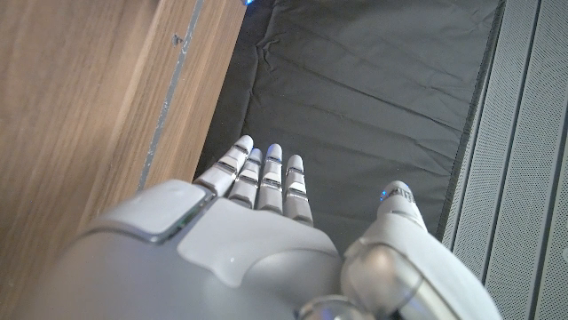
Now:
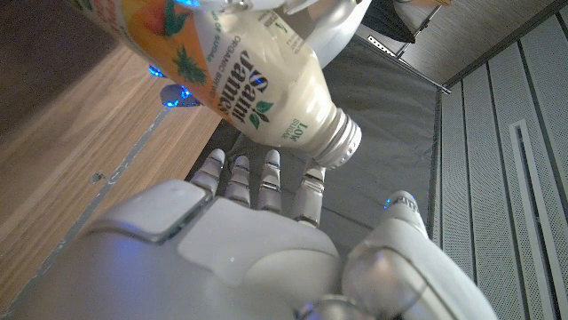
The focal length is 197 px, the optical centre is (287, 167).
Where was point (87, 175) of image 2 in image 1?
[170, 34]
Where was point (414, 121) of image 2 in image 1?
out of view
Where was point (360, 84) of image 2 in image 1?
out of view
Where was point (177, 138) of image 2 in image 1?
[219, 14]
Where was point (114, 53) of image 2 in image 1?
out of view
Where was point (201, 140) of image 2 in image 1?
[234, 27]
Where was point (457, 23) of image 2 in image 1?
out of view
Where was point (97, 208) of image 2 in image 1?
[179, 77]
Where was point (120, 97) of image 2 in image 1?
out of view
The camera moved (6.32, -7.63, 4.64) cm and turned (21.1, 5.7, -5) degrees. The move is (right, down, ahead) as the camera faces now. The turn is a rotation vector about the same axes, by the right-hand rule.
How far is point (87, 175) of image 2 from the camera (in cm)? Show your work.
Same point in image 1: (170, 34)
Lens distortion: small, but non-square pixels can throw off triangulation
Depth by eye ~ 21.9 cm
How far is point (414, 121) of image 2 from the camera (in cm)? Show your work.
Same point in image 1: out of view, so can't triangulate
Depth by eye ~ 87.8 cm
